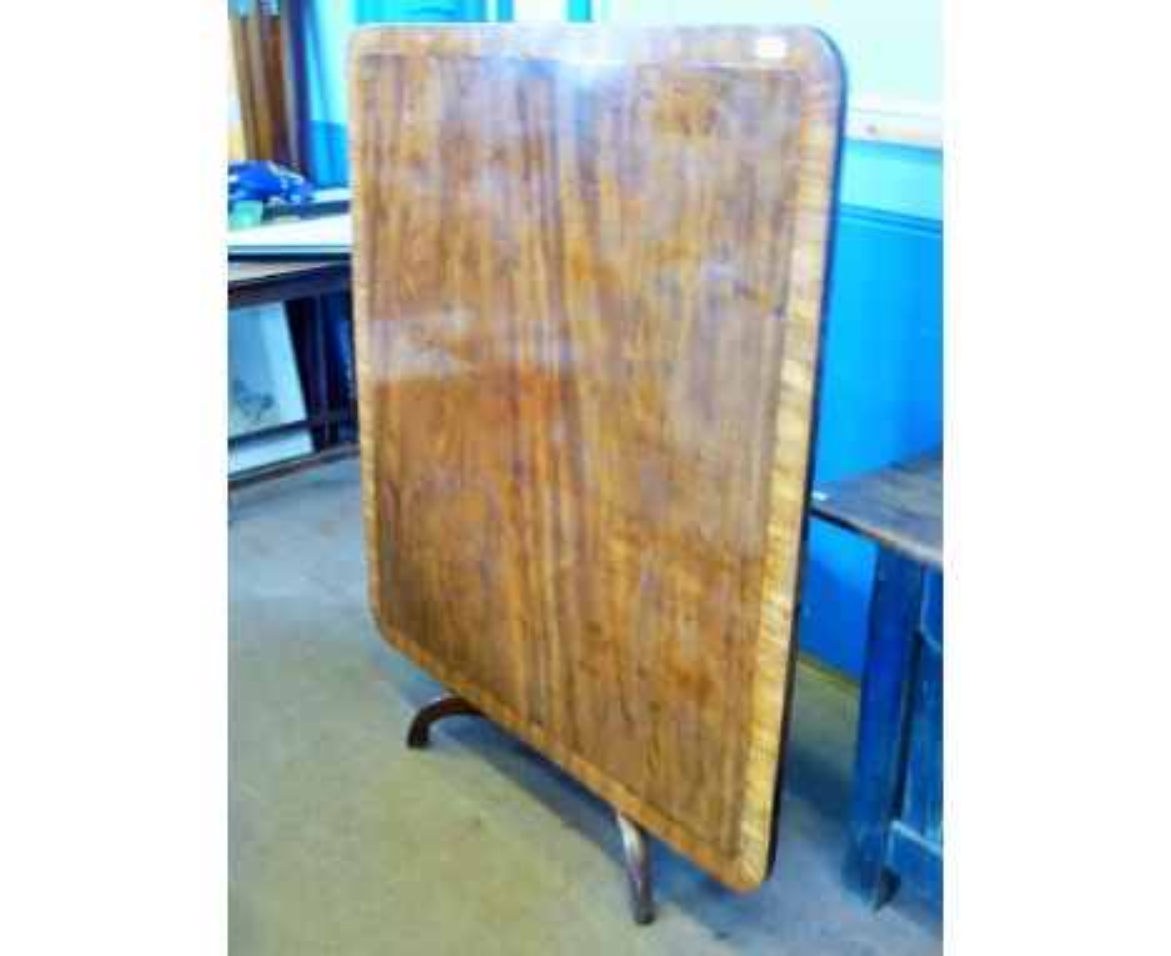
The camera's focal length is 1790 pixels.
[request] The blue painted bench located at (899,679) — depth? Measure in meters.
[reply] Approx. 2.710 m
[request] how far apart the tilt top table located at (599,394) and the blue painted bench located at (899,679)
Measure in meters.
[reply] Approx. 0.627 m
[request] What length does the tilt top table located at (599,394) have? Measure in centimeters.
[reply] Approx. 134.5 cm
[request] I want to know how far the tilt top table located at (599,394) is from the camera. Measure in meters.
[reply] Approx. 2.670 m
